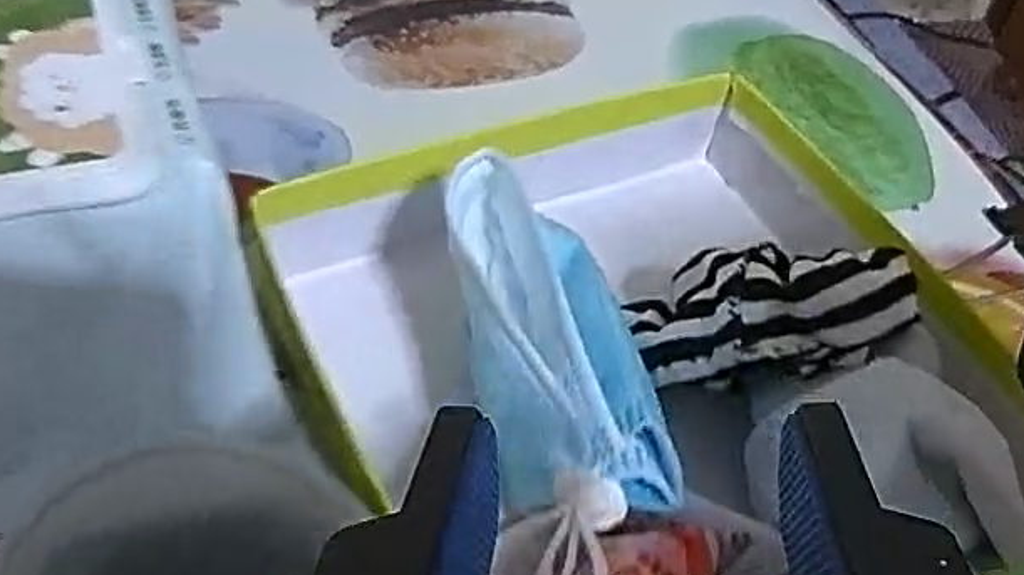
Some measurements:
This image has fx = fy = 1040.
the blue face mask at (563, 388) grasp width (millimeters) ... 31
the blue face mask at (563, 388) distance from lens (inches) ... 7.6
